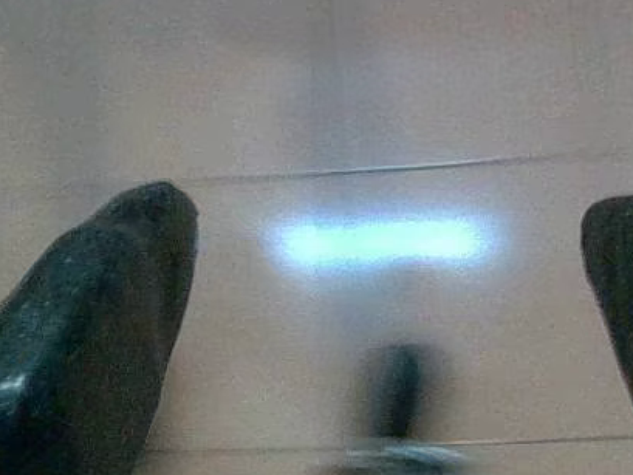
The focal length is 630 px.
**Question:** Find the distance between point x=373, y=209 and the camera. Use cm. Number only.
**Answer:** 67.4

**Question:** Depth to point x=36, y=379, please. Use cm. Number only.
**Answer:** 6.1

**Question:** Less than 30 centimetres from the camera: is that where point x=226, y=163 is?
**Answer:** nope

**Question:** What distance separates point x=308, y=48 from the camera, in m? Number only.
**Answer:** 0.696

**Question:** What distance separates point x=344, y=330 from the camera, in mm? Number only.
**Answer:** 672

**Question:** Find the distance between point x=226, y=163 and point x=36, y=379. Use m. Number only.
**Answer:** 0.658

